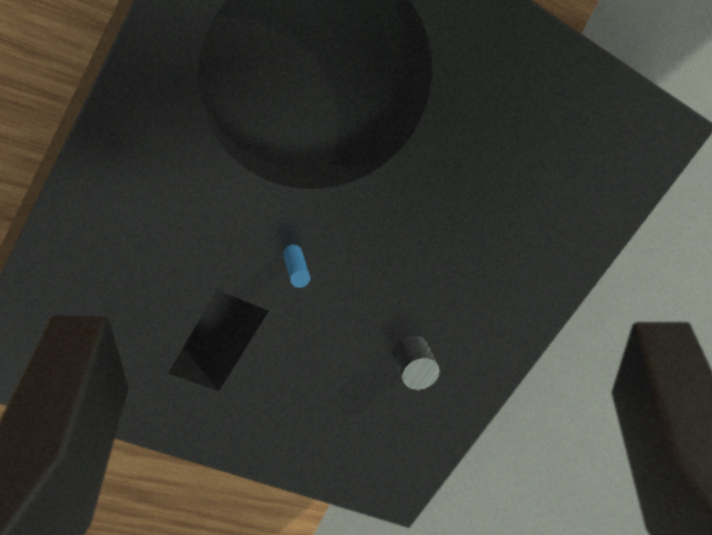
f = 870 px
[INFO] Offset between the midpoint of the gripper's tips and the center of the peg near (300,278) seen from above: 1.3 cm
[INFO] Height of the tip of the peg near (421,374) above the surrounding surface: 0.9 cm
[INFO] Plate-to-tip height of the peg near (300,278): 1.1 cm
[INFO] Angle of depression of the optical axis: 59°
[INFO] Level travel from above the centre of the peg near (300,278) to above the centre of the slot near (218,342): 2.7 cm
